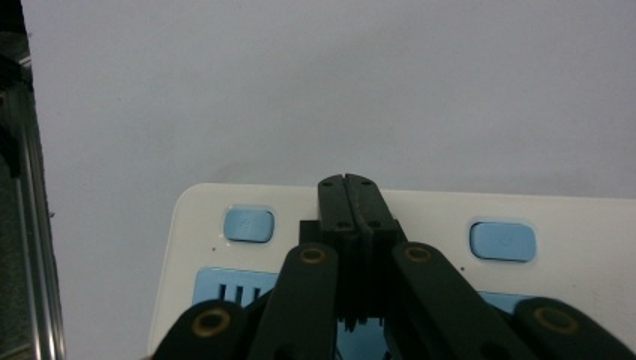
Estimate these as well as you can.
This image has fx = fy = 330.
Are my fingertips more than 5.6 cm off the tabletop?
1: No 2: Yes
1
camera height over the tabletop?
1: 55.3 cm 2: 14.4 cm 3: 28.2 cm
2
